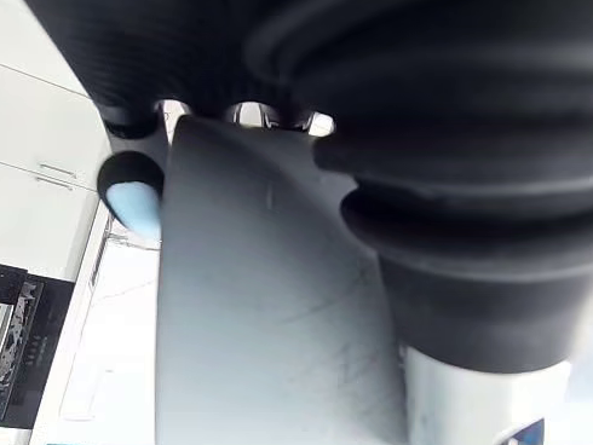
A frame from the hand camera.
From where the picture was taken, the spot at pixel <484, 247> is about 50 mm away.
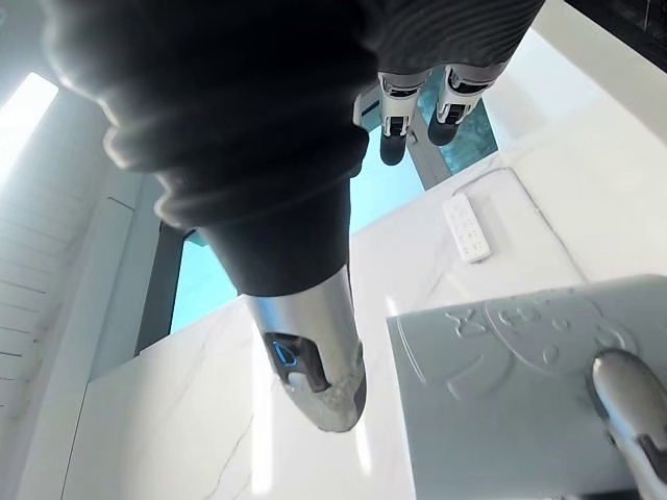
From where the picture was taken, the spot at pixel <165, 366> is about 1168 mm away.
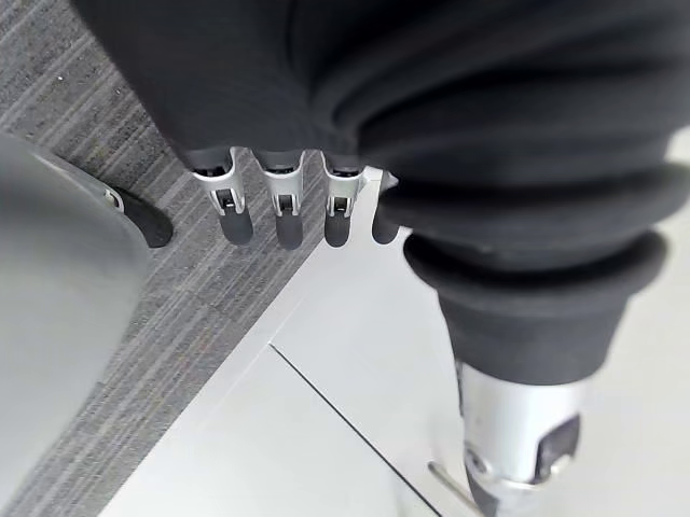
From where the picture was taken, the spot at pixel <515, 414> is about 67 mm away.
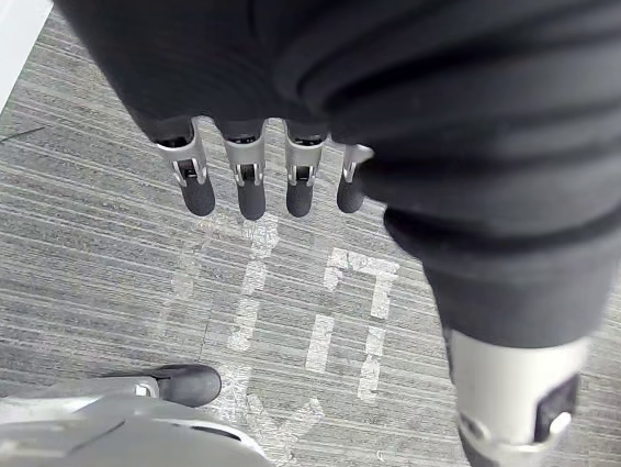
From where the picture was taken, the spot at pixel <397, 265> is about 726 mm away.
